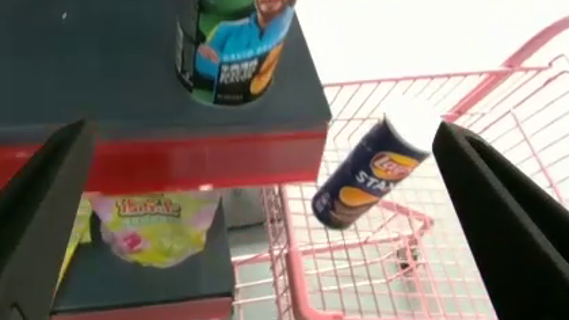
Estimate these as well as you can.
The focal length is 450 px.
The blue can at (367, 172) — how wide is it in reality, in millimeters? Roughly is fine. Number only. 62
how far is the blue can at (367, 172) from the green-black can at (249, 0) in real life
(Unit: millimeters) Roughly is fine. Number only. 344
